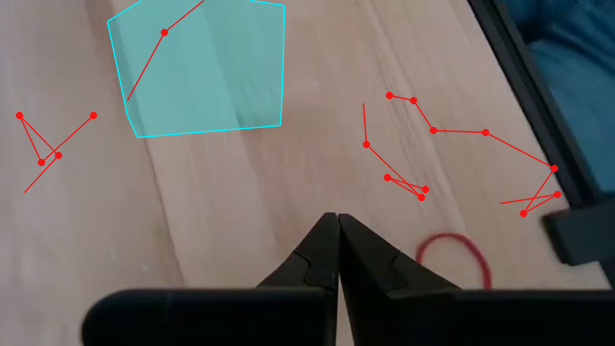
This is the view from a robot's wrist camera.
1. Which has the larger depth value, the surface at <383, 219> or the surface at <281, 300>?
surface at <383, 219>
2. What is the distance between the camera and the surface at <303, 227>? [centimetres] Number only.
15.1
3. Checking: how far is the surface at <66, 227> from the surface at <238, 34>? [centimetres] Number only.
12.9
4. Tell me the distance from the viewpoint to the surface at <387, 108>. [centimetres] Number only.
16.6
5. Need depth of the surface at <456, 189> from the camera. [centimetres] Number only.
15.9
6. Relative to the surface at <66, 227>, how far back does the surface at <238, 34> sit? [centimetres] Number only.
2.5
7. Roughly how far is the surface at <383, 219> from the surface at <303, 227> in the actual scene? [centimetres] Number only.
4.0
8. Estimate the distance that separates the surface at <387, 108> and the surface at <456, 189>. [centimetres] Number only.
5.5
